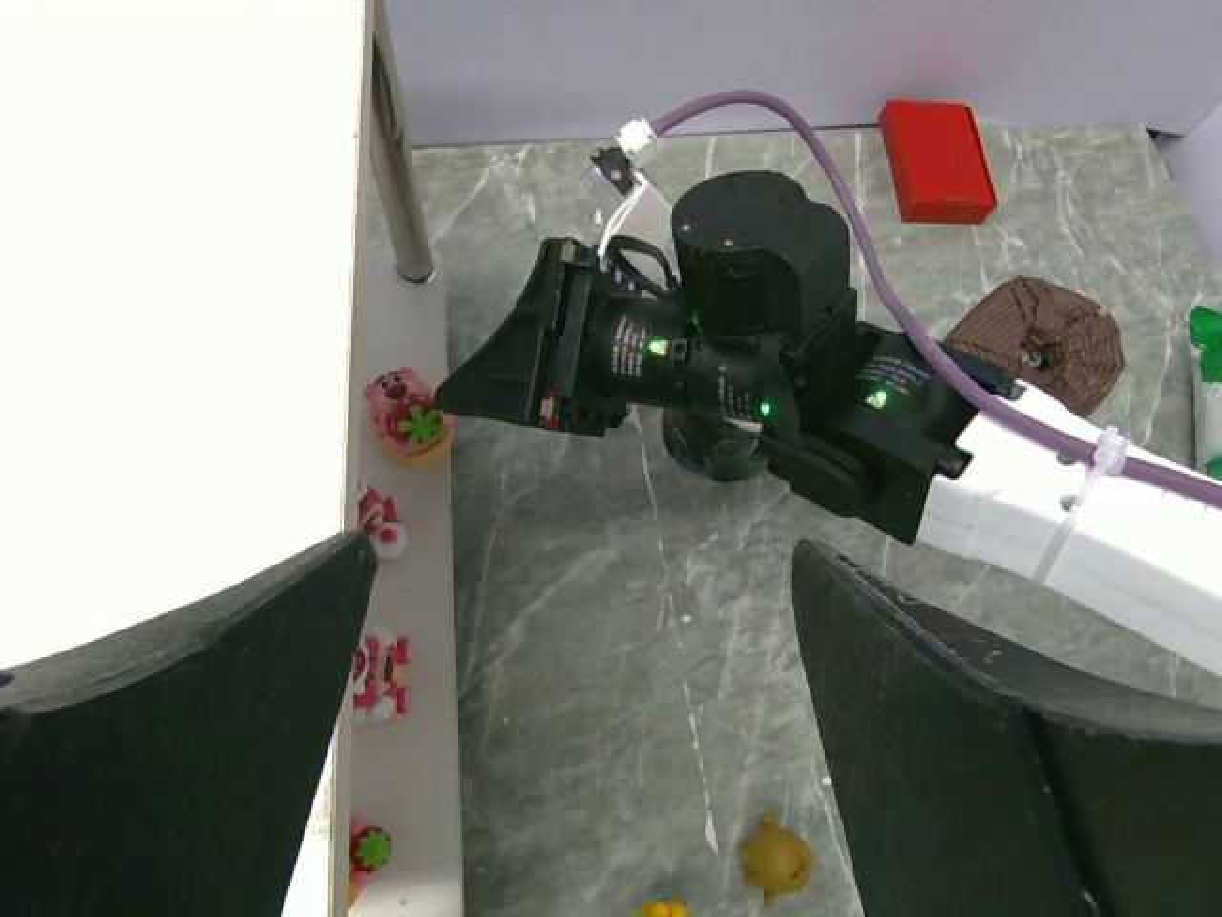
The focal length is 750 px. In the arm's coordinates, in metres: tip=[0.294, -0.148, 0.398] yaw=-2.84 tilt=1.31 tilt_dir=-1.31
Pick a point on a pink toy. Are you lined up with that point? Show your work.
Pink toy: at (379, 660)
Spot straight below the gripper: (524, 727)
Offset right in the image: about -0.082 m
Offset up in the image: about 0.023 m
Image right, in the arm's axes = (cos(yaw), sin(yaw)) = (cos(-2.84), sin(-2.84)) = (-0.955, -0.297)
Image up, in the arm's axes = (-sin(yaw), cos(yaw)) = (0.297, -0.955)
Move = offset right * image right + offset up * image up = -0.082 * (-0.955, -0.297) + 0.023 * (0.297, -0.955) = (0.085, 0.002) m
Goal = tip + move = (0.294, -0.148) + (0.085, 0.002) = (0.379, -0.146) m
Distance to move = sqrt(0.085^2 + 0.002^2) = 0.085 m
Lined up (within 0.02 m)? 0.085 >= 0.02, so no
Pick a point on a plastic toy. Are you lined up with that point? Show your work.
Plastic toy: at (778, 860)
Spot straight below the gripper: (524, 727)
Offset right in the image: about 0.152 m
Offset up in the image: about -0.077 m
Image right, in the arm's axes = (cos(yaw), sin(yaw)) = (cos(-2.84), sin(-2.84)) = (-0.955, -0.297)
Image up, in the arm's axes = (-sin(yaw), cos(yaw)) = (0.297, -0.955)
Move = offset right * image right + offset up * image up = 0.152 * (-0.955, -0.297) + (-0.077) * (0.297, -0.955) = (-0.168, 0.028) m
Goal = tip + move = (0.294, -0.148) + (-0.168, 0.028) = (0.126, -0.120) m
Distance to move = sqrt((-0.168)^2 + 0.028^2) = 0.170 m
Lined up (within 0.02 m)? 0.170 >= 0.02, so no
